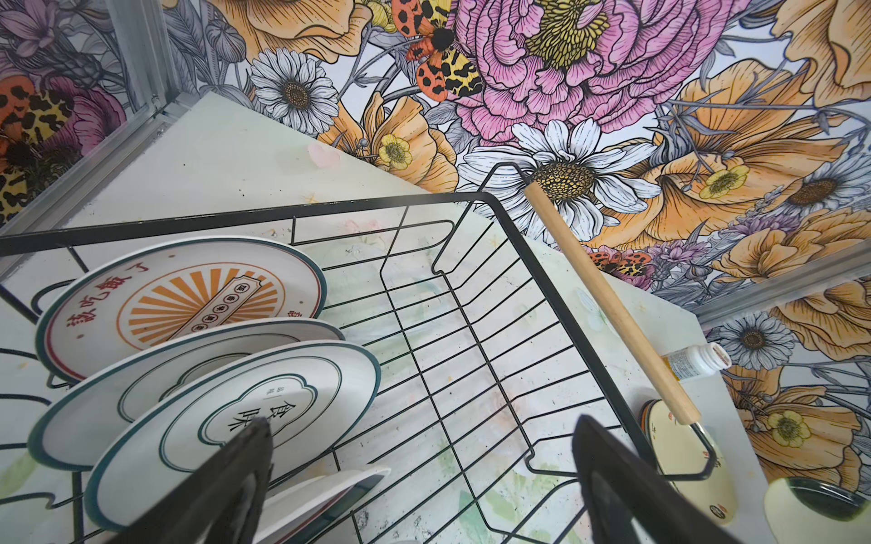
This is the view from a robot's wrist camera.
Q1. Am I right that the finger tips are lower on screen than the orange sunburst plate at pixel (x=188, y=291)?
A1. Yes.

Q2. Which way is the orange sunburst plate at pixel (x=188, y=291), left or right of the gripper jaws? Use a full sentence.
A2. Measured against the claw, the orange sunburst plate at pixel (x=188, y=291) lies left.

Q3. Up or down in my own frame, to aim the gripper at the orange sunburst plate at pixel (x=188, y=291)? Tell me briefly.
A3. Go down.

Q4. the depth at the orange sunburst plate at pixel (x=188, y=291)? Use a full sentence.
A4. The orange sunburst plate at pixel (x=188, y=291) has a depth from the camera of 22.3 centimetres.

